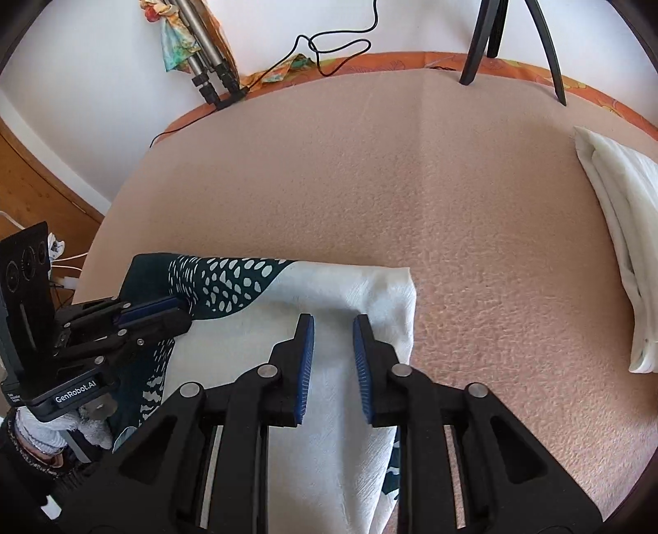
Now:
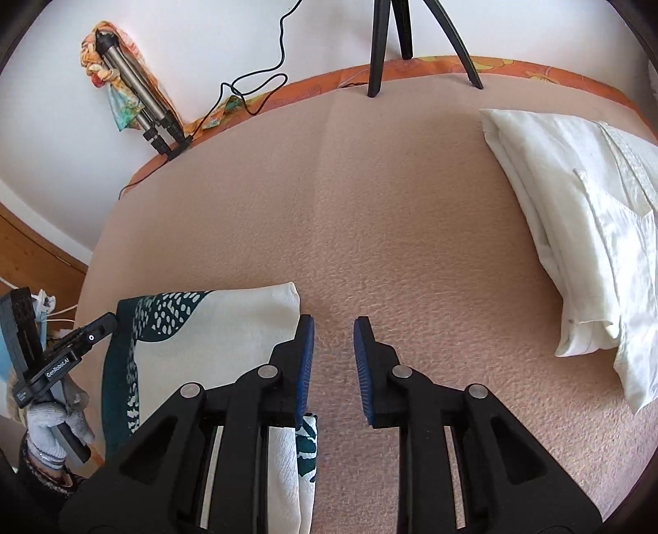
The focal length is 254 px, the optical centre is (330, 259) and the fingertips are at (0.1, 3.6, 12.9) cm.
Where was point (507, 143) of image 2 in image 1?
[601, 166]
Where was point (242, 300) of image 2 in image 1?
[343, 278]
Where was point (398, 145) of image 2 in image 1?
[502, 138]
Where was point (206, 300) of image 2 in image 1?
[286, 274]
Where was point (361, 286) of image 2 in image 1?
[478, 278]
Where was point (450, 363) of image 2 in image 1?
[551, 370]
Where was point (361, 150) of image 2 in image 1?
[466, 133]
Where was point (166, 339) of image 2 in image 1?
[222, 317]
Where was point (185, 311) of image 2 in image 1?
[251, 288]
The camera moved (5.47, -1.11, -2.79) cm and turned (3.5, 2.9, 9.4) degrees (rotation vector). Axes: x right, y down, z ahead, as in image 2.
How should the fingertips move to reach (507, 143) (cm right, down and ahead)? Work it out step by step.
Match in image 1: (601, 166)
Lens distortion: too large to triangulate
Depth ≈ 13.0 cm
Right of the camera ≈ 12.2 cm
Down from the camera ≈ -8.1 cm
From the fingertips = (right, down, depth) − fingertips = (12.2, -8.1, 13.0) − (0.1, 3.6, 12.9) = (12.1, -11.7, 0.1) cm
Between the fingers? no
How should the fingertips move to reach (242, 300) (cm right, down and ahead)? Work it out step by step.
Match in image 1: (343, 278)
Lens distortion: small
Without the rotation = (343, 278) rotated by (-3.5, -2.9, -9.4) degrees = (334, 292)
Shift in x = 334 − 242 = 92 px
Pixels from centre = 334 − 330 = 4 px
Depth = (focal length × move right − pixels from centre × move ahead) ÷ shift = (254 × 5.47 − 4 × (-2.79)) ÷ 92 = (1389.38 − (-11.16)) ÷ 92 = 1400.54 ÷ 92 = 15.2 cm
Right of the camera ≈ -5.6 cm
Down from the camera ≈ 2.6 cm
From the fingertips = (right, down, depth) − fingertips = (-5.6, 2.6, 15.2) − (0.1, 3.6, 12.9) = (-5.7, -1.0, 2.3) cm
Between the fingers? no
